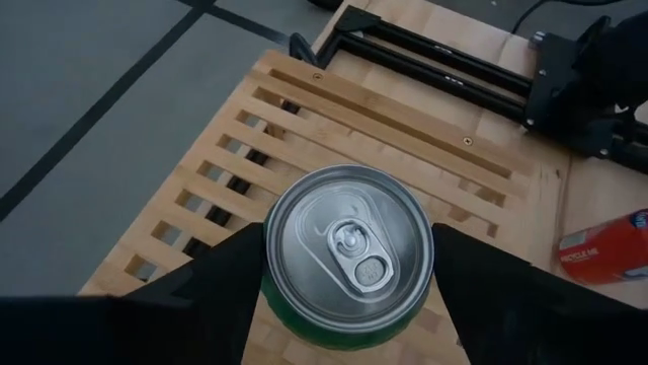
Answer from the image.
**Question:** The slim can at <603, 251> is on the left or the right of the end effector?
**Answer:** right

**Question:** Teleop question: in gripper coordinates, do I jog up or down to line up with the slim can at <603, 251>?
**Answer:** down

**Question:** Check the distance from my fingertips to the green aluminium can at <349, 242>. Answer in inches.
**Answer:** 0.3 in

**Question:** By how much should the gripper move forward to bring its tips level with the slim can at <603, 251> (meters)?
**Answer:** 0.209 m

